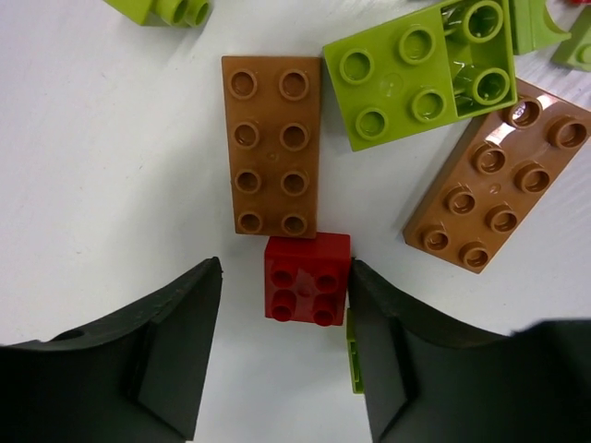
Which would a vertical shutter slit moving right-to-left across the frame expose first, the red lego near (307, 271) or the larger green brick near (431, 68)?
the larger green brick
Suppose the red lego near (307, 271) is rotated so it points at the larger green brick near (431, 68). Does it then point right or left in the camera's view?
right
